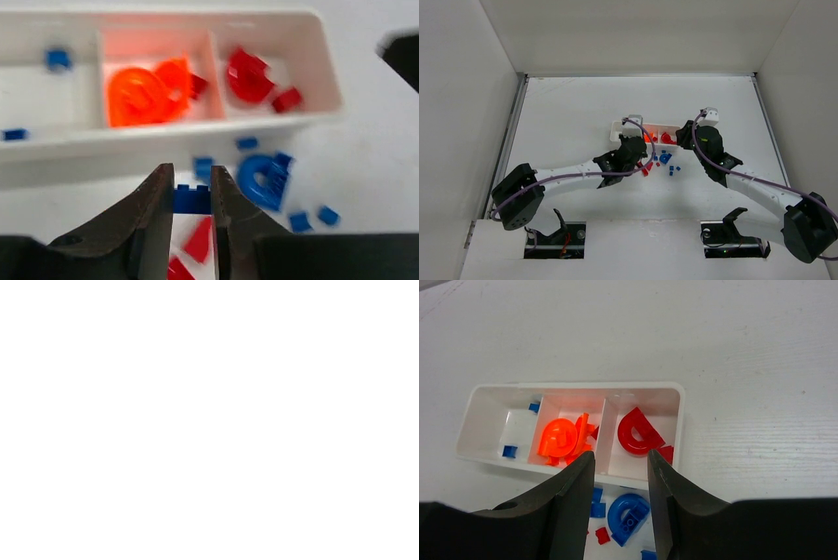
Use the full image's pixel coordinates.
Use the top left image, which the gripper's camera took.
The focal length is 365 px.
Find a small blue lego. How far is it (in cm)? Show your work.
Pixel: (191, 201)
Opposite edges: (192, 188), (192, 213)
Span in the image = 213 − 188 = 25 px
True span ≈ 1.0 cm
Distance = focal length × true span / span in the image = 365 × 1.0 / 25 = 14.6 cm
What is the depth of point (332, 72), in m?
0.29
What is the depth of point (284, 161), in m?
0.30
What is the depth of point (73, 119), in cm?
28.4
